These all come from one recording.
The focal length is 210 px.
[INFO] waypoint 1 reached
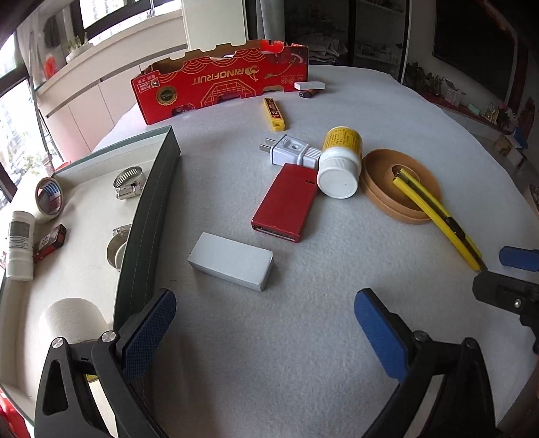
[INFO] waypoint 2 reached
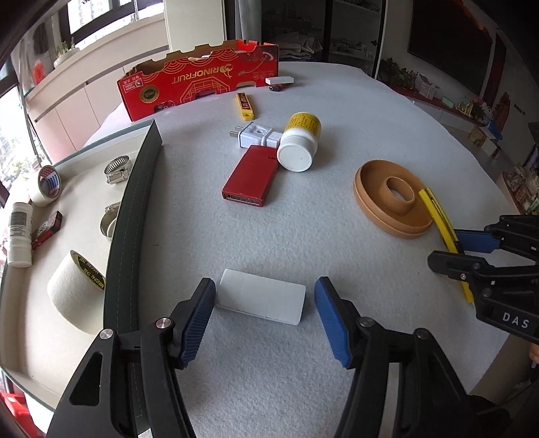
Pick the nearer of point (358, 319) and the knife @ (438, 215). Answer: point (358, 319)
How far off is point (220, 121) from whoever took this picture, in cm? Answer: 24.2cm
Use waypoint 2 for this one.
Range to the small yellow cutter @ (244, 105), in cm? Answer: 25.2cm
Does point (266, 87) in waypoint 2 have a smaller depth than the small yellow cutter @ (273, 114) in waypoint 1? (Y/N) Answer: N
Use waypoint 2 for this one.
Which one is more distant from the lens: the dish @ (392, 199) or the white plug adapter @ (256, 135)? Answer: the white plug adapter
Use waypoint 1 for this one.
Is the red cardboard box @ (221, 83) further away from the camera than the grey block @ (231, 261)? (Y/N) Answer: Y
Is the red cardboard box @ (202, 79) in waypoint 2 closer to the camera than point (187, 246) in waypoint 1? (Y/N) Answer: N
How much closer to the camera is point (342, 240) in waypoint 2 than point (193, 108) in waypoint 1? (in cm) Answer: 16.1cm
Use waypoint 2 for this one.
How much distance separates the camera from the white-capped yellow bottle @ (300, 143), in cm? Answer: 15.6cm
